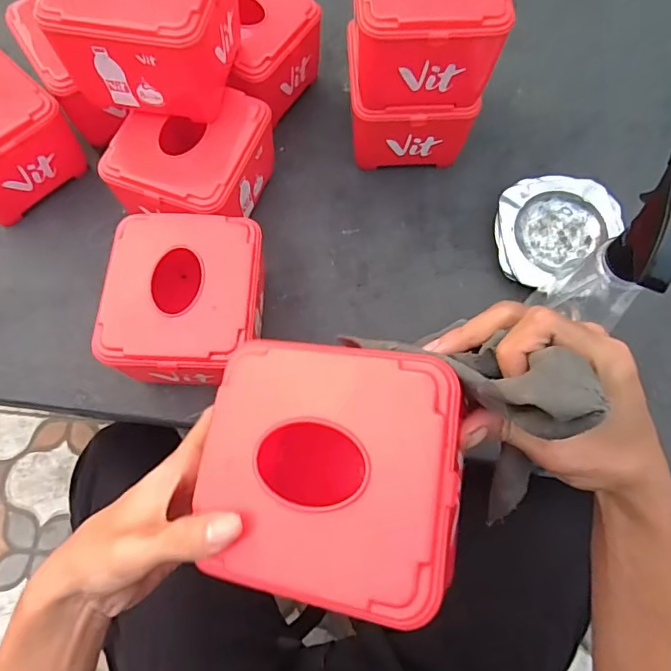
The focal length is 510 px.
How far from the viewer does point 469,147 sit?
54.6 centimetres

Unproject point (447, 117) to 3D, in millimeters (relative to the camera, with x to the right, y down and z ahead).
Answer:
(102, -200, 459)

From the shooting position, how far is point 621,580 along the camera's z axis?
30.5 cm

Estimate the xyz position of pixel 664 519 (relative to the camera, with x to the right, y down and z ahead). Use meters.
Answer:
(0.175, 0.097, 0.281)

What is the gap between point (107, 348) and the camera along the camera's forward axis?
37.3 centimetres

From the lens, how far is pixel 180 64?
1.227 feet

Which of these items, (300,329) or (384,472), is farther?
(300,329)

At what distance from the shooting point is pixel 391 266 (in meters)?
0.50

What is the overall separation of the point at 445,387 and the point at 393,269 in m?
0.27

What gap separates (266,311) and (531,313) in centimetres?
28.3

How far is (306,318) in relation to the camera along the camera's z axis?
0.48m

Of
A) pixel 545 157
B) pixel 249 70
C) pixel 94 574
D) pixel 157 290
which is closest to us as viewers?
pixel 94 574

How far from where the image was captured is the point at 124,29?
0.35 meters

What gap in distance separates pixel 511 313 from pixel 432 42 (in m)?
0.24

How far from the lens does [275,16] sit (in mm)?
475

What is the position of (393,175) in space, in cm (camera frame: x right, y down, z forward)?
(6.1, -17.0, 53.2)

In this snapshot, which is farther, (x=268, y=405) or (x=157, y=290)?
(x=157, y=290)

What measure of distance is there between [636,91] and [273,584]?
619 millimetres

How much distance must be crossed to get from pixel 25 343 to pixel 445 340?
38.7 cm

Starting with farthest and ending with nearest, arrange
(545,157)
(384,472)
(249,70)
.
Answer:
(545,157)
(249,70)
(384,472)

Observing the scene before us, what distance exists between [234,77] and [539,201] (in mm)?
317

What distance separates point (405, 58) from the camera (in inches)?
15.38

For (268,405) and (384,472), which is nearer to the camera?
(384,472)
